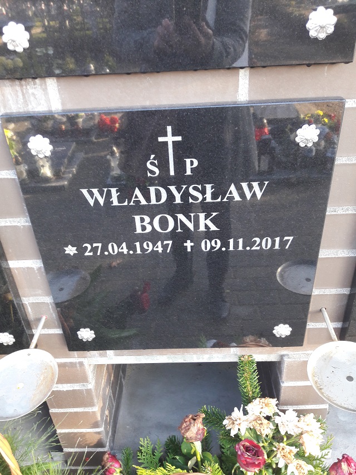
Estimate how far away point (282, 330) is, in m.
0.692
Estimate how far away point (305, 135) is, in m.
0.503
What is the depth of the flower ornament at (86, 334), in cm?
71.3
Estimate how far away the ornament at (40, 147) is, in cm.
52.3
